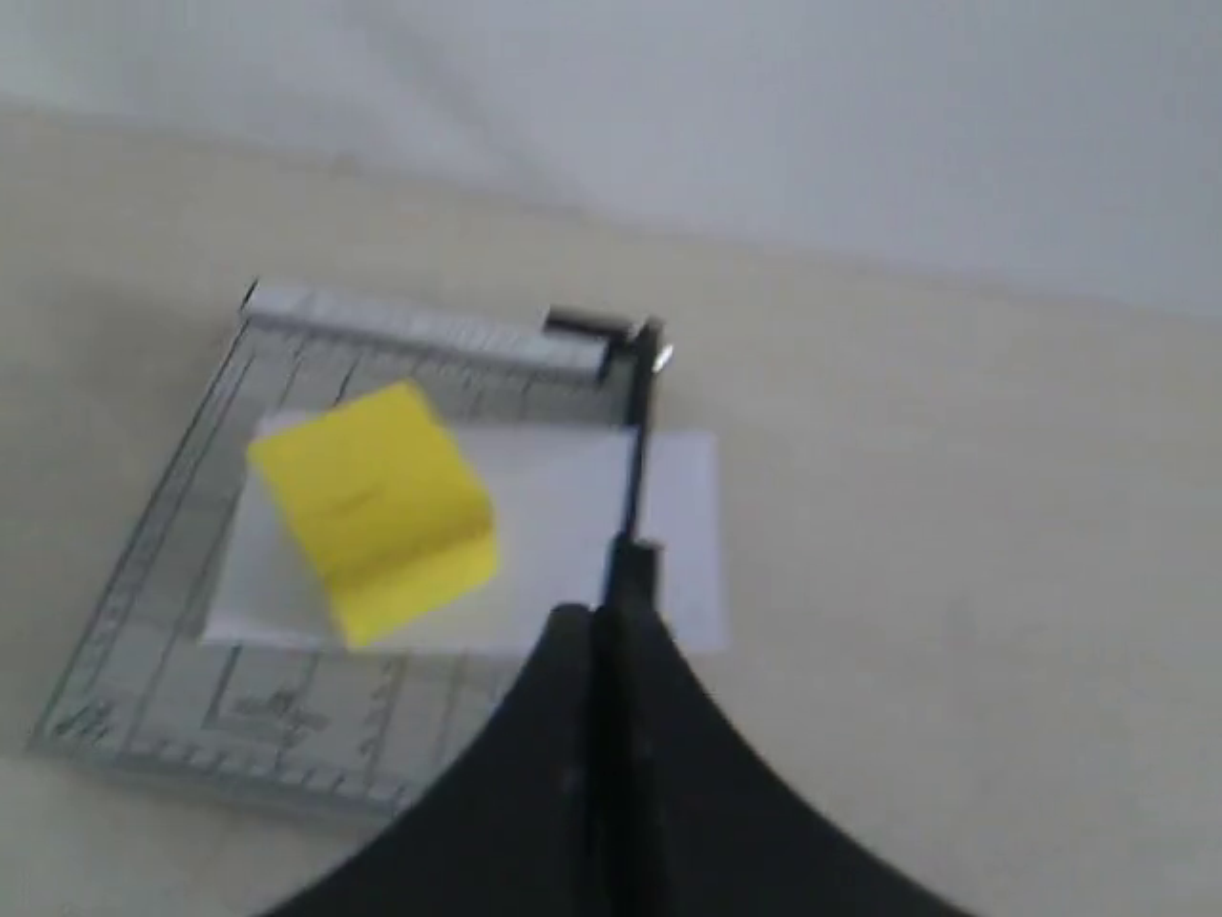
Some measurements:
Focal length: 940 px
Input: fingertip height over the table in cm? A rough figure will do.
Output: 24 centimetres
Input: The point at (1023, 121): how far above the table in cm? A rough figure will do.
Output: 11 centimetres
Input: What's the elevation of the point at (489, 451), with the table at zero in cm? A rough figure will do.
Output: 4 centimetres
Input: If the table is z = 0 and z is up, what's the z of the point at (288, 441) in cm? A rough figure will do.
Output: 9 centimetres
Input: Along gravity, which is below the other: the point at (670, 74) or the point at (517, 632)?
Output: the point at (517, 632)
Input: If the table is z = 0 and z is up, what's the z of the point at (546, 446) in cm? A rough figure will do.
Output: 4 centimetres
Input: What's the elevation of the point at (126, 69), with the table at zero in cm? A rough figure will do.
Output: 4 centimetres
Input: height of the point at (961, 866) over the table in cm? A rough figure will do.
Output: 0 centimetres
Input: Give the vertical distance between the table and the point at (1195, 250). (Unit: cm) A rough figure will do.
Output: 5 centimetres
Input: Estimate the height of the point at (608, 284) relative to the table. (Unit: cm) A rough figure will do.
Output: 0 centimetres
